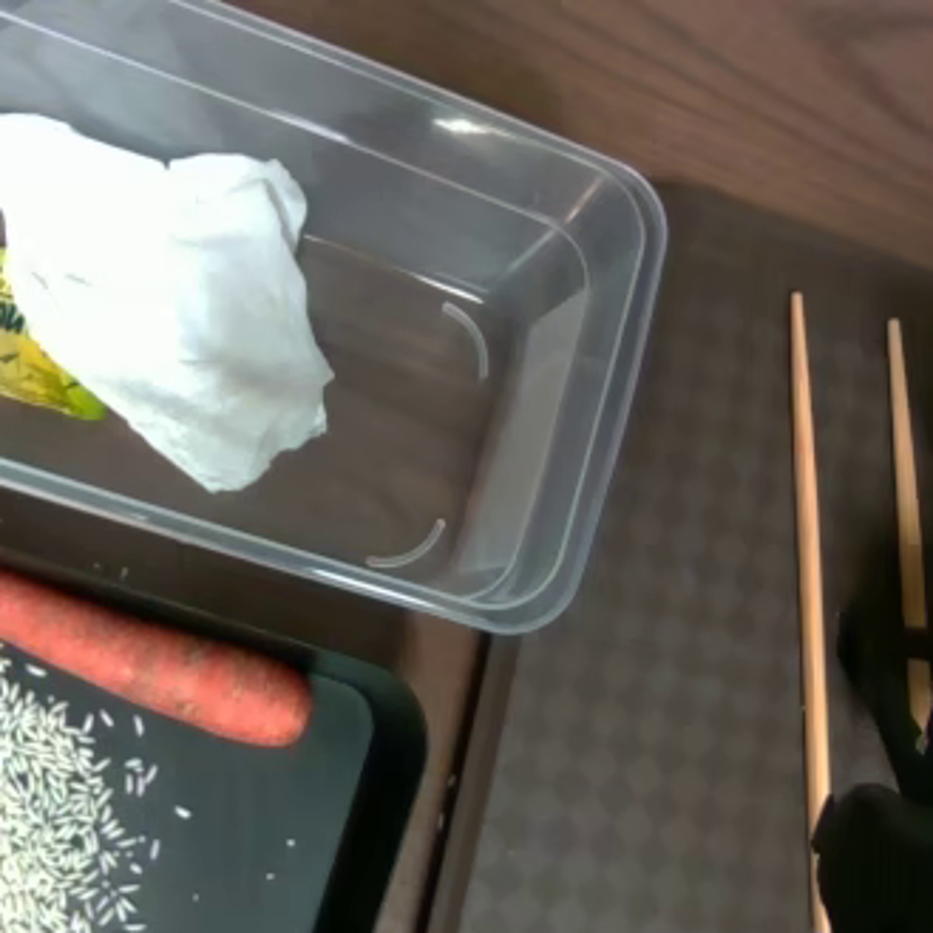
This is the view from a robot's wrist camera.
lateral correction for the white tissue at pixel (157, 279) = left: 0.073 m
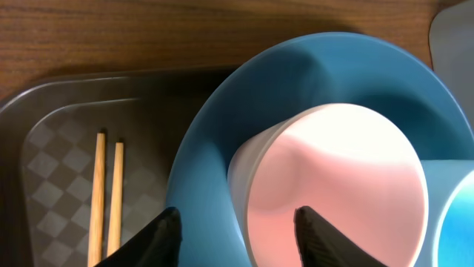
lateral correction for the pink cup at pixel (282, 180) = right: 0.030 m
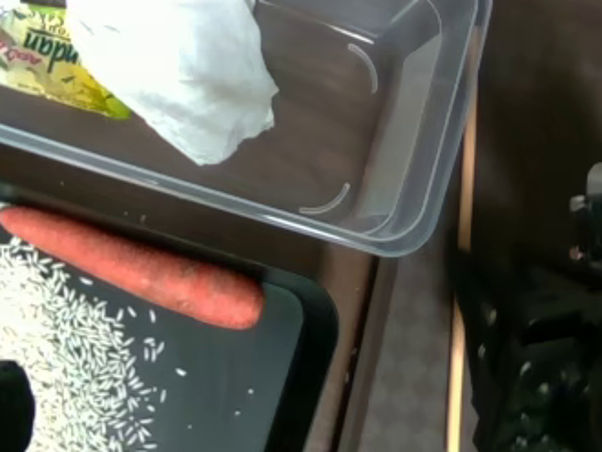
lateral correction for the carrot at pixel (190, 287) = left: 0.059 m
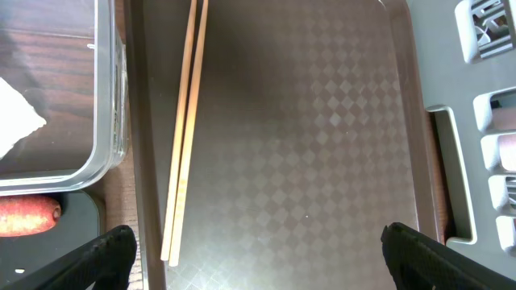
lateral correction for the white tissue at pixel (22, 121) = left: 0.175 m
